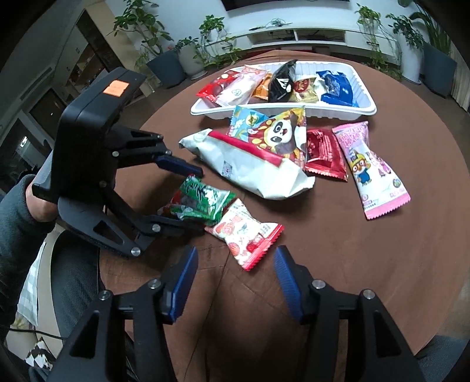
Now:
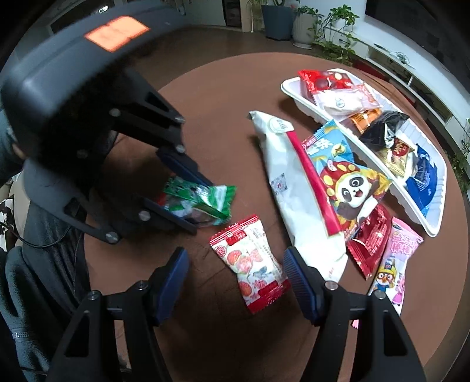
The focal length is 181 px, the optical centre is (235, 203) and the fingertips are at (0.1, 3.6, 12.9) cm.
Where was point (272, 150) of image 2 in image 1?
[207, 153]
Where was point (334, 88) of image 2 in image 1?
[227, 86]
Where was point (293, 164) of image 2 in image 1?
[224, 149]
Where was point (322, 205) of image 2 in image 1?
[259, 154]
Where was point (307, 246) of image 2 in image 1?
[269, 187]
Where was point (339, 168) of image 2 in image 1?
[260, 129]
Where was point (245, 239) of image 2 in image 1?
[228, 213]
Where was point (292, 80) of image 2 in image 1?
[196, 103]
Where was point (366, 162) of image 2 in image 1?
[279, 112]
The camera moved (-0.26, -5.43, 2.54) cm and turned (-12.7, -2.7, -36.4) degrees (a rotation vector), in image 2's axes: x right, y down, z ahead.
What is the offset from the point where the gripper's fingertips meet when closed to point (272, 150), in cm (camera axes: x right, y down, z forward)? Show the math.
Same point in image 1: (207, 153)
Lens distortion: small
Without the rotation = (207, 153) rotated by (12.7, 2.7, 36.4) degrees = (264, 104)
Disparity in y = 104 - 150 = -46 px
Pixels from centre = 104 - 203 = -99 px
Depth = (focal length * move down - pixels from centre * move ahead) / disparity = (181 * (-5.43) - (-99) * 2.54) / (-46) = (-982.83 - (-251.46)) / (-46) = -731.37 / (-46) = 15.9 cm
Right of the camera ~ 3.5 cm
Down from the camera ~ -4.9 cm
Offset = (right, down, depth) - fingertips = (3.5, -4.9, 15.9) - (0.1, 3.6, 12.9) = (3.4, -8.5, 3.0) cm
If I closed now, would that point be between the fingertips? no
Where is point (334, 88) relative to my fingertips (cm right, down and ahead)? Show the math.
Same point in image 1: (227, 86)
Lens distortion: too large to triangulate
Estimated depth ~ 18.4 cm
Right of the camera ~ 13.8 cm
Down from the camera ~ -15.8 cm
Offset = (right, down, depth) - fingertips = (13.8, -15.8, 18.4) - (0.1, 3.6, 12.9) = (13.7, -19.4, 5.5) cm
If I closed now, would that point be between the fingertips? no
